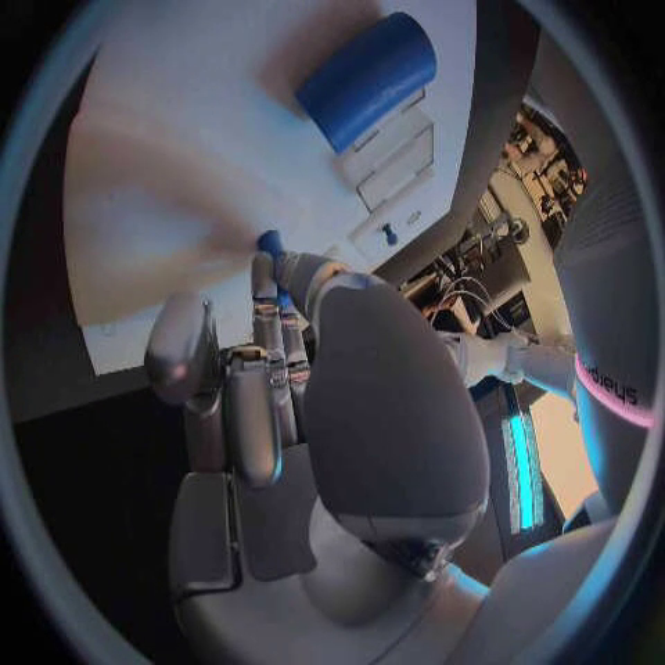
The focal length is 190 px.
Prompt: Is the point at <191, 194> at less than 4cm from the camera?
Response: no

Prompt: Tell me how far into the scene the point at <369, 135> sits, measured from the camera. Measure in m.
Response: approximately 0.085m

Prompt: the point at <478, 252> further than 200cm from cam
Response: no

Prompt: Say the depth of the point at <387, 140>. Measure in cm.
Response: approximately 9.1cm

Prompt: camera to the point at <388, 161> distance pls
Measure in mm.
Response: approximately 105mm

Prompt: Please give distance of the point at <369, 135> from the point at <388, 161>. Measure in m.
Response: approximately 0.026m

